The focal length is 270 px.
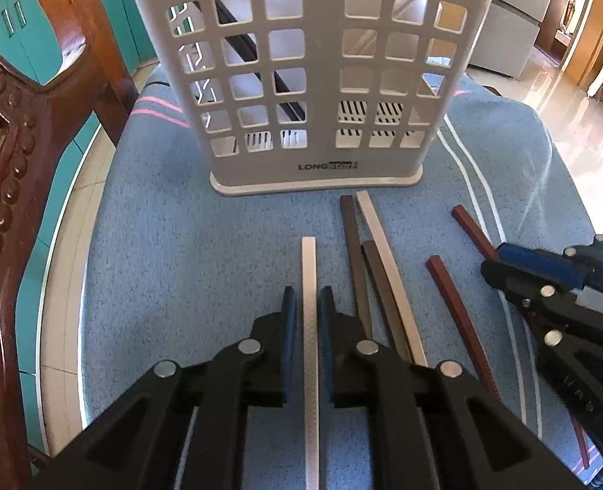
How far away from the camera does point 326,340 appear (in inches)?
3.57

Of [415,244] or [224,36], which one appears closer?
[224,36]

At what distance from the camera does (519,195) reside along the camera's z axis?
14.9cm

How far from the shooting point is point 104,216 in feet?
0.397

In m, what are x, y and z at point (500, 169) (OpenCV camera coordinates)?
(0.149, -0.054, 0.157)

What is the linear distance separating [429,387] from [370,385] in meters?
0.019

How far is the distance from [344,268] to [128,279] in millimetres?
115

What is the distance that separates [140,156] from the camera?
14.4cm

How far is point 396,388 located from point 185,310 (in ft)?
0.350

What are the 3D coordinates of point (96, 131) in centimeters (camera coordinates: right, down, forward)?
(-83.6, -44.0, 79.2)

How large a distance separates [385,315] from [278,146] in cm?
9.9

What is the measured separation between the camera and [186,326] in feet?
0.407

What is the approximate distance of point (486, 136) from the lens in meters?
0.167

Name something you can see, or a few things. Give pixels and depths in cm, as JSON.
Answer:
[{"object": "blue towel", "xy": [153, 253], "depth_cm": 13.5}, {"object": "white chopstick", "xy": [309, 270], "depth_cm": 13.6}, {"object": "reddish-brown chopstick", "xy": [450, 297], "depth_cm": 12.5}, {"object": "grey slotted utensil holder", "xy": [313, 76], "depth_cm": 9.3}]

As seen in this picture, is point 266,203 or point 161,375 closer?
point 161,375

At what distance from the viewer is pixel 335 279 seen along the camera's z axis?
0.445 ft

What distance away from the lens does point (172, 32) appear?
0.223ft

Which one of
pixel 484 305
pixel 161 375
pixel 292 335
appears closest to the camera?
pixel 161 375
